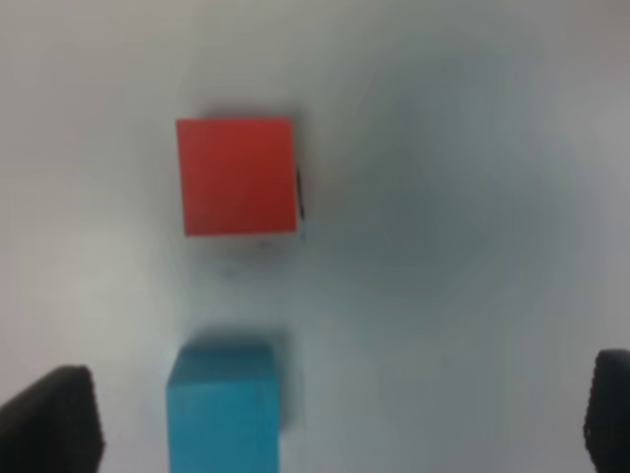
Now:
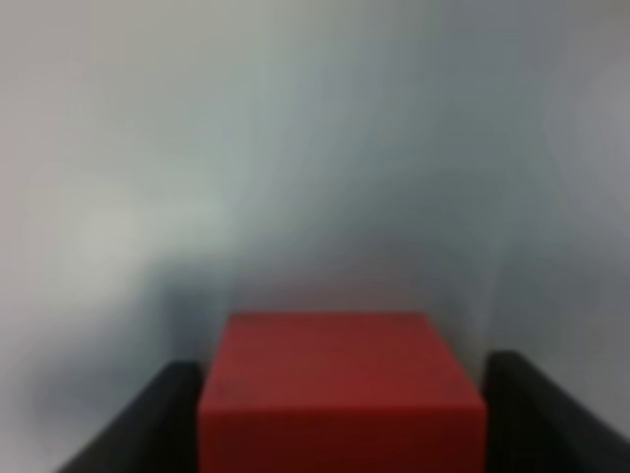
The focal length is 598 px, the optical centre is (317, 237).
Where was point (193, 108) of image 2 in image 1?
[159, 37]
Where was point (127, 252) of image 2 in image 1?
[130, 107]
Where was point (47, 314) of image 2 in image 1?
[93, 138]
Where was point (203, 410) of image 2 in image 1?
on the gripper
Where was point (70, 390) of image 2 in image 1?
[105, 176]
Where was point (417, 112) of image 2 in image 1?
[264, 37]
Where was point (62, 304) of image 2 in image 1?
[100, 133]
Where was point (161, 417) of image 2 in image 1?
on the gripper
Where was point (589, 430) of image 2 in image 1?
on the gripper
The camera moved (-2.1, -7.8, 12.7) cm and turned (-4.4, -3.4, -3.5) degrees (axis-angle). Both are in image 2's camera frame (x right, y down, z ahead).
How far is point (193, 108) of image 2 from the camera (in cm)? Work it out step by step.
Match in image 1: (159, 37)
Lens distortion: small
Corrected for the turn = (159, 37) rotated by (4.4, 3.4, 3.5) degrees = (206, -21)
Parallax in y = -21 - 108 = -129 px
Pixels from centre = -21 - 237 = -258 px
Depth = (focal length × move down - pixels from centre × move ahead) / parallax = (598 × (-7.8) - (-258) × 12.7) / (-129) = (-4664.4 - (-3276.6)) / (-129) = -1387.8 / (-129) = 10.8 cm
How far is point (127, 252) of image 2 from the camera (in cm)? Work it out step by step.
Match in image 1: (130, 107)
Lens distortion: small
Corrected for the turn = (130, 107) rotated by (4.4, 3.4, 3.5) degrees = (175, 50)
Parallax in y = 50 - 252 = -202 px
Pixels from centre = 50 - 237 = -187 px
Depth = (focal length × move down - pixels from centre × move ahead) / parallax = (598 × (-7.8) - (-187) × 12.7) / (-202) = (-4664.4 - (-2374.9)) / (-202) = -2289.5 / (-202) = 11.3 cm
